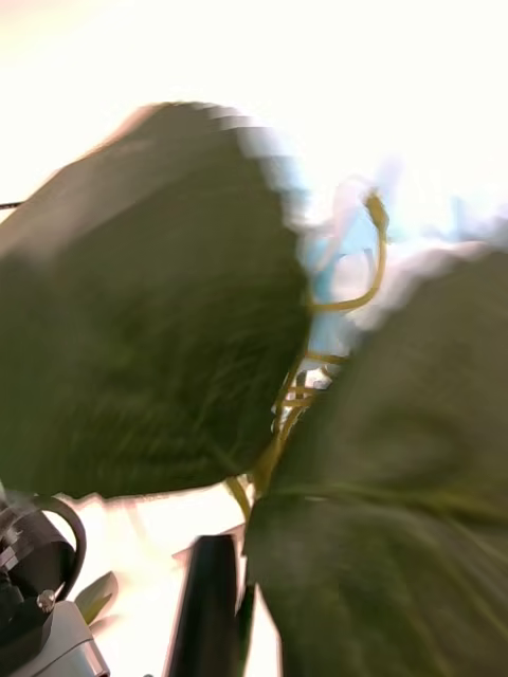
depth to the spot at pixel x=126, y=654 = 459 mm
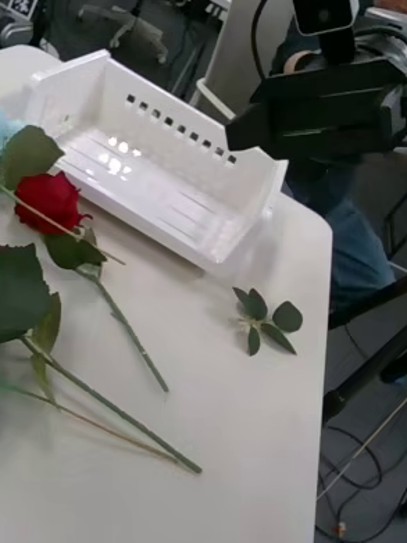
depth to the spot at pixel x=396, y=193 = 4195 mm
